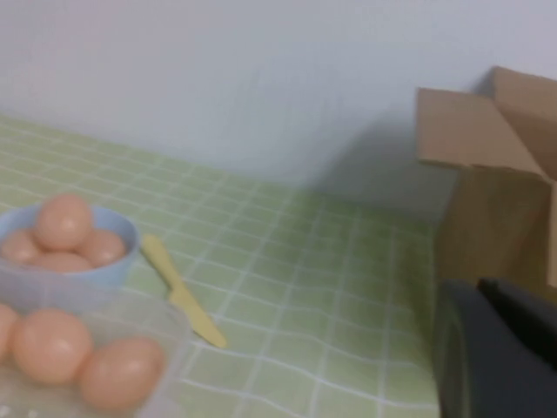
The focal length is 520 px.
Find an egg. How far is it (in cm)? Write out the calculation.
Position in the image: (53, 341)
Opposite edges: (29, 376), (69, 314)
Size in the image = sqrt((69 - 29)^2 + (376 - 314)^2) = 74 px
Real size ≈ 4.5 cm
Distance from the camera = focal length * real size / size in the image = 520 * 4.5 / 74 = 31.6 cm
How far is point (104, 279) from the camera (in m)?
0.400
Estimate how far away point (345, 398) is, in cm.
38.5
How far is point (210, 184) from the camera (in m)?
0.704
